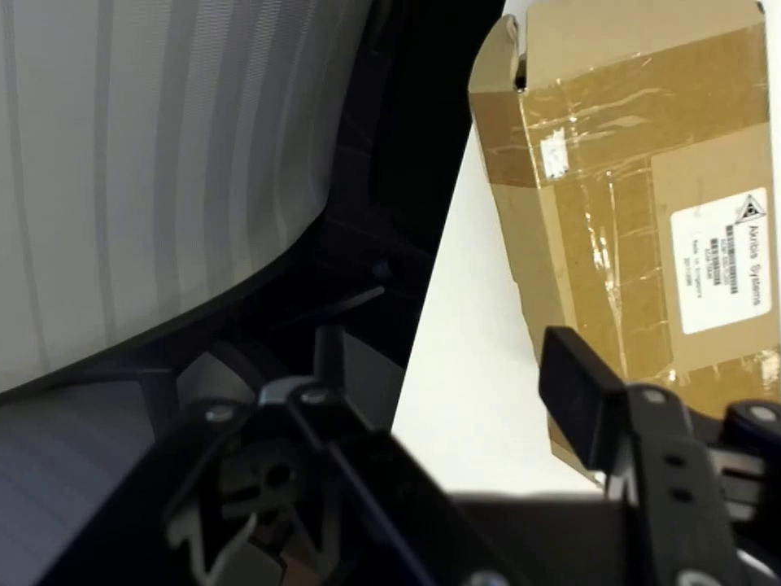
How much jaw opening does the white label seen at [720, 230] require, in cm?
5.2 cm or so.
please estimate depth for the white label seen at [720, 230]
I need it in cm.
Around 32.8 cm.
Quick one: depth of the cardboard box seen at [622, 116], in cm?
It's roughly 30.4 cm from the lens.
